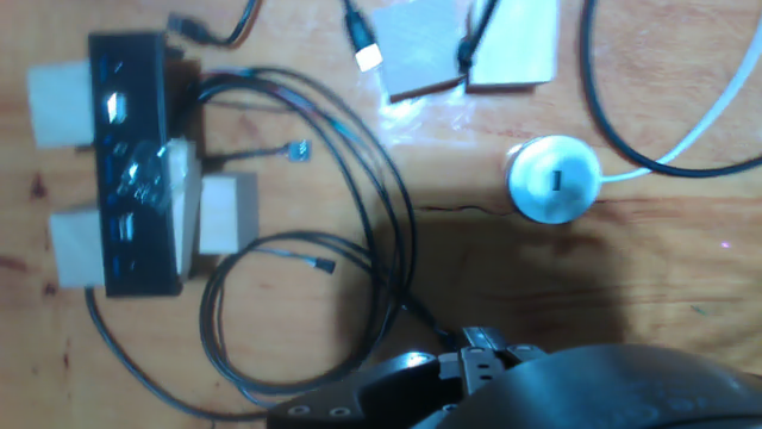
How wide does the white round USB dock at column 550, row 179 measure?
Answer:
about 62 millimeters
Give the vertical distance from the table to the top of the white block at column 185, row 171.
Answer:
about 79 millimeters
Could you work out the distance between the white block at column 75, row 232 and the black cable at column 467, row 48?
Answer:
about 268 millimeters
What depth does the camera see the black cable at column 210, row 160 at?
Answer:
about 387 millimeters
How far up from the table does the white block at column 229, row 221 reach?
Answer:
about 50 millimeters
